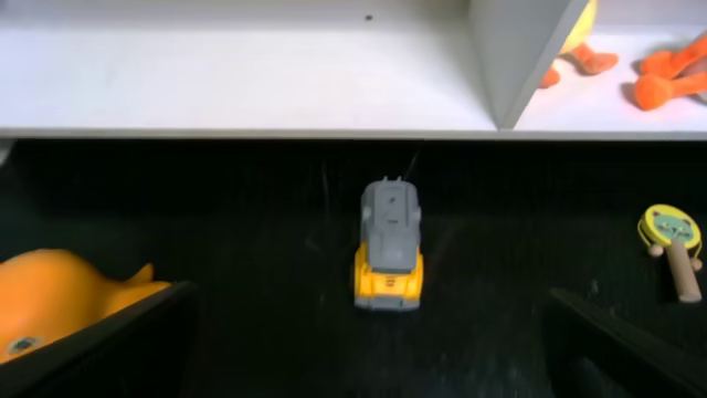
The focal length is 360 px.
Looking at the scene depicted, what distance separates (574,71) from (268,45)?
31.0 cm

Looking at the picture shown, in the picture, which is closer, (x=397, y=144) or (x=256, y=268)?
(x=256, y=268)

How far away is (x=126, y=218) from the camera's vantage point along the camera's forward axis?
1.215 feet

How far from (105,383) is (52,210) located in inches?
15.96

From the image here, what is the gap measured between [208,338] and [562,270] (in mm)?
335

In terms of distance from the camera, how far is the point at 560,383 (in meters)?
0.085

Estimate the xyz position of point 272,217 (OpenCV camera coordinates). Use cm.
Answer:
(-7.6, 1.8, 37.1)

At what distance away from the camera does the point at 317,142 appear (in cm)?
42.3

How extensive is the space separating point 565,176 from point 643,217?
0.082 m

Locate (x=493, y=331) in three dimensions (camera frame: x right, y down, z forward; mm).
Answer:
(130, 116, 314)

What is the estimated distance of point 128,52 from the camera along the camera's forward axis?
1.192ft

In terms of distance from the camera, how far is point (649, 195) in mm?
387

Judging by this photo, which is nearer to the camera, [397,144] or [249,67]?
[249,67]

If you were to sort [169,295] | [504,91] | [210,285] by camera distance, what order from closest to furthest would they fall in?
1. [169,295]
2. [504,91]
3. [210,285]

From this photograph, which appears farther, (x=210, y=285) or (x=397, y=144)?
(x=397, y=144)

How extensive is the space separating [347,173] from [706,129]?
0.333m

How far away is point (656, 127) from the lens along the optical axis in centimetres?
31.9

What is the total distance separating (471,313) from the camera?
1.056ft

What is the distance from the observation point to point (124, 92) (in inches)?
13.17

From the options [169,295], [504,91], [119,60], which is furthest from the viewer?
[119,60]

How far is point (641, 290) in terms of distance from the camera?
0.333 m

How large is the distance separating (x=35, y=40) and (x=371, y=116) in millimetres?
363

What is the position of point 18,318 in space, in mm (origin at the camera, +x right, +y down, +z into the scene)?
(-178, 65, 193)
